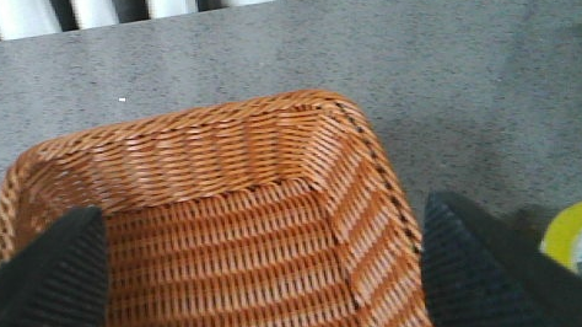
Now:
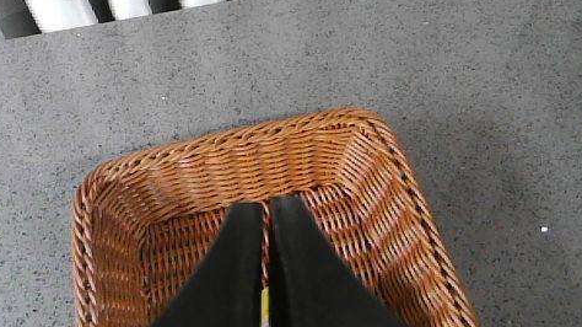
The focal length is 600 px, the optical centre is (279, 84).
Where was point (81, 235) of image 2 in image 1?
[5, 214]
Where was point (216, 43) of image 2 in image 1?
[183, 49]
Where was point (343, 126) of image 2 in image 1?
[308, 107]
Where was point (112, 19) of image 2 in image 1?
[76, 28]
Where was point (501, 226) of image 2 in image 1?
hidden
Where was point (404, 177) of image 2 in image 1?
[374, 156]
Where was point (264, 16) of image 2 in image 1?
[235, 25]
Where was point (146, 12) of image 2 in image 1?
[113, 22]
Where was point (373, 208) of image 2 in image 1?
[342, 198]
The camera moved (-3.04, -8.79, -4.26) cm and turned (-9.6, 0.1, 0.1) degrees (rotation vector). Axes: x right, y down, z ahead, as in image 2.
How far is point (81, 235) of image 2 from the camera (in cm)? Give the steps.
Match in image 1: (5, 214)
Lens distortion: small
With the camera's turn undone = (5, 214) rotated by (9.6, -0.1, -0.1) degrees = (10, 112)
Shift in y = 112 − 235 = -123 px
Pixels from centre = 112 − 84 = 28 px
Depth = (focal length × move down − pixels from centre × move ahead) ÷ shift = (600 × (-8.79) − 28 × (-4.26)) ÷ (-123) = (-5274 − (-119.28)) ÷ (-123) = -5154.72 ÷ (-123) = 41.9 cm
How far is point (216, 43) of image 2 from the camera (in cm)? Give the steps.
Match in image 1: (183, 49)
Lens distortion: small
With the camera's turn undone = (183, 49) rotated by (9.6, -0.1, -0.1) degrees = (179, -54)
Shift in y = -54 − 43 = -97 px
Pixels from centre = -54 − 84 = -138 px
Depth = (focal length × move down − pixels from centre × move ahead) ÷ shift = (600 × (-8.79) − (-138) × (-4.26)) ÷ (-97) = (-5274 − 587.88) ÷ (-97) = -5861.88 ÷ (-97) = 60.4 cm
